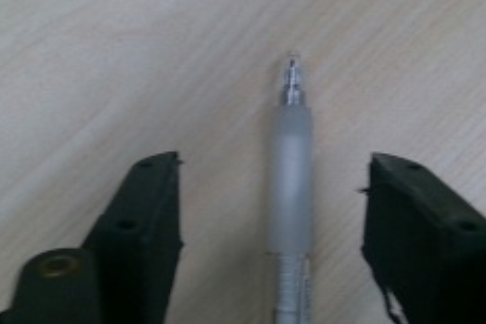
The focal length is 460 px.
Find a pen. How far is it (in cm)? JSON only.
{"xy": [289, 228], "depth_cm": 12.0}
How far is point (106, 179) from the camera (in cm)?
12.8
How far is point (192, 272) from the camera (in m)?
0.125
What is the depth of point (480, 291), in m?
0.072
